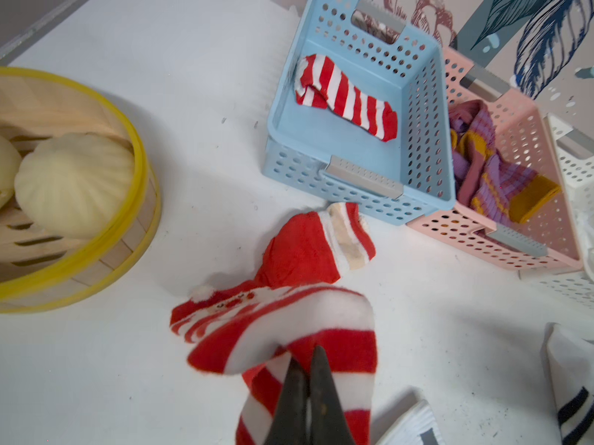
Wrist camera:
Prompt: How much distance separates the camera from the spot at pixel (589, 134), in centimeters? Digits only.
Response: 51.3

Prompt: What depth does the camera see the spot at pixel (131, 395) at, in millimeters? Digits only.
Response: 197

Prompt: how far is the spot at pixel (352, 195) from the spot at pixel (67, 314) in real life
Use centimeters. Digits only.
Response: 27.5

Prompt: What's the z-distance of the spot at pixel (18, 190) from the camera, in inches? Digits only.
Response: 6.6

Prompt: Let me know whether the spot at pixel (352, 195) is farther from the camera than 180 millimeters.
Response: Yep

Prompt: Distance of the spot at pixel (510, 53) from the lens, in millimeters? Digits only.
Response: 435

